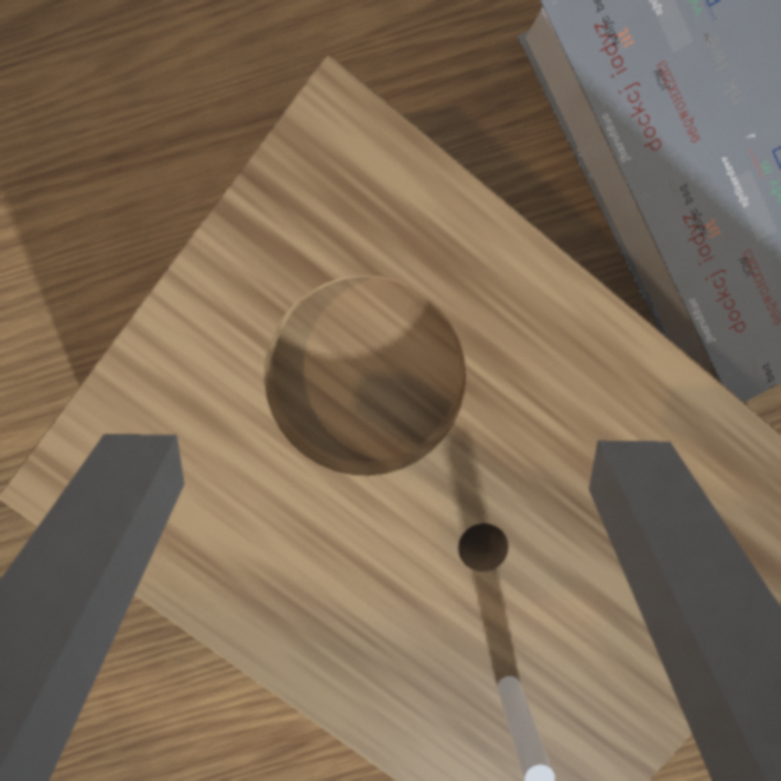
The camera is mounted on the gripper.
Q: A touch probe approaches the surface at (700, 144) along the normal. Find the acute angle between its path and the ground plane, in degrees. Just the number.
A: 90
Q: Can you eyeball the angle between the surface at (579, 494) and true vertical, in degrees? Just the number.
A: 90
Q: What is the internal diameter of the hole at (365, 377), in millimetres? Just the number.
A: 53
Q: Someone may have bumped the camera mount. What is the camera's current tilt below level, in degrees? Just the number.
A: 82
